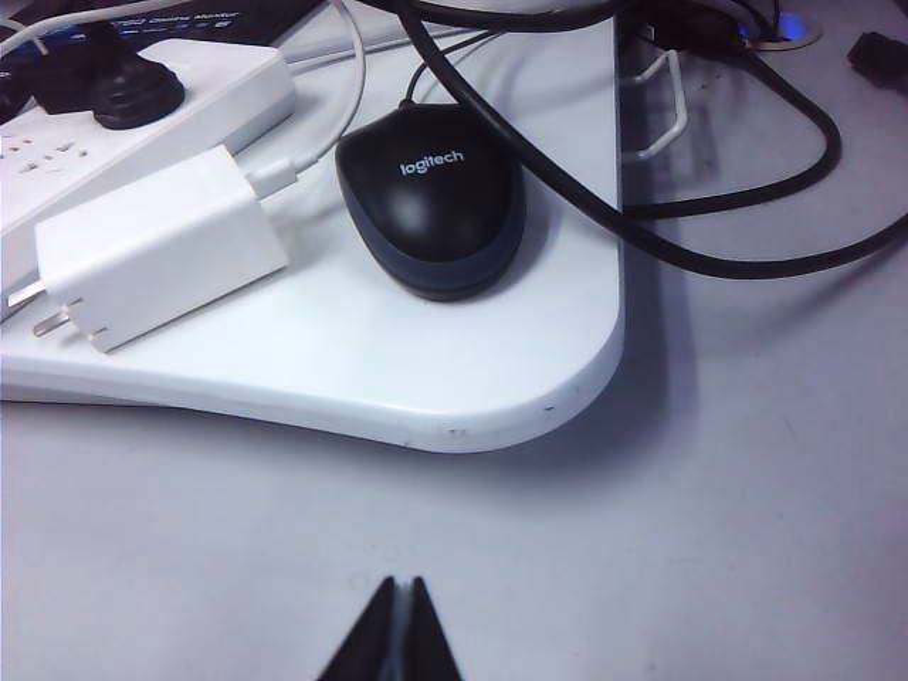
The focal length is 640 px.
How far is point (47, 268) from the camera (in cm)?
19.3
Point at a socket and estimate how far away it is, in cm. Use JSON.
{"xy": [61, 159], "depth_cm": 24.7}
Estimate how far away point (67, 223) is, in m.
0.208
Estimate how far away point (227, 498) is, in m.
0.231
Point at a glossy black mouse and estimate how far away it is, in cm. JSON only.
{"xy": [433, 190], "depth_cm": 19.6}
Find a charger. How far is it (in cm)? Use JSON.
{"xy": [165, 244], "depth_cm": 20.0}
